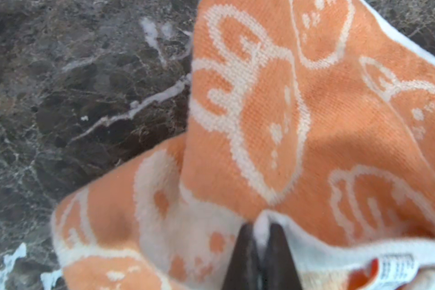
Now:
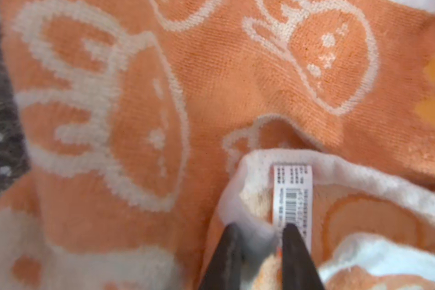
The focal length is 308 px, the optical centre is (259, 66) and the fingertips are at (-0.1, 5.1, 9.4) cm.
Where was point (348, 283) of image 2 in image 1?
out of view
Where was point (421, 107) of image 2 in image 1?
out of view
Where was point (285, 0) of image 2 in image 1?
[381, 75]
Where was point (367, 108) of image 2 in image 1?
out of view
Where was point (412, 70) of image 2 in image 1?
out of view
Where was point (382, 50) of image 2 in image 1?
out of view
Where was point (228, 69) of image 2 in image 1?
[350, 107]
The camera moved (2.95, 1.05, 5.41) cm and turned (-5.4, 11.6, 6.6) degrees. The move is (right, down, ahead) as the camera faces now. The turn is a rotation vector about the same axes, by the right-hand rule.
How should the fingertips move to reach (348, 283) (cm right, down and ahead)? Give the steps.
Match in image 1: out of view, so can't triangulate
Estimated depth ≈ 11.5 cm
Right of the camera ≈ 3.4 cm
Down from the camera ≈ 7.6 cm
From the fingertips = (right, down, depth) − fingertips = (3.4, 7.6, 11.5) − (-0.1, 5.1, 9.4) = (3.5, 2.5, 2.1) cm
Is that point where the fingertips would close? no
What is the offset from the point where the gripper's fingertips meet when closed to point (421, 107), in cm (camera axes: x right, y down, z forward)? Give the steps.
Match in image 1: out of view, so can't triangulate
Estimated depth ≈ 12.5 cm
Right of the camera ≈ 6.6 cm
Down from the camera ≈ 1.5 cm
From the fingertips = (right, down, depth) − fingertips = (6.6, 1.5, 12.5) − (-0.1, 5.1, 9.4) = (6.7, -3.6, 3.1) cm
Is that point where the fingertips would close? no
